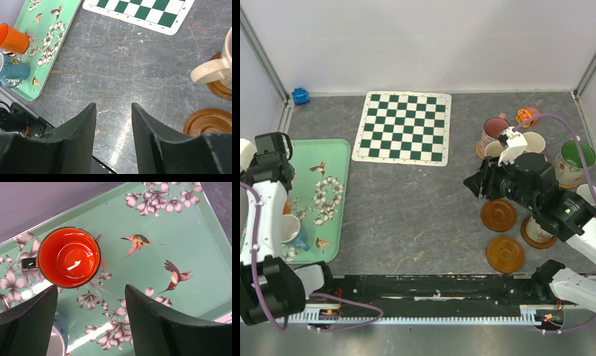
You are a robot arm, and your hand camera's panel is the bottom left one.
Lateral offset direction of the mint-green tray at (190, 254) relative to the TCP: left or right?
right
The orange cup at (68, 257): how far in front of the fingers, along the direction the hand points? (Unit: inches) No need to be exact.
5 inches
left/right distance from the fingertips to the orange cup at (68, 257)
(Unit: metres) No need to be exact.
left: 0.04 metres
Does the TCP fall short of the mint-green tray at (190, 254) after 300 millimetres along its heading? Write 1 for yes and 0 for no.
0
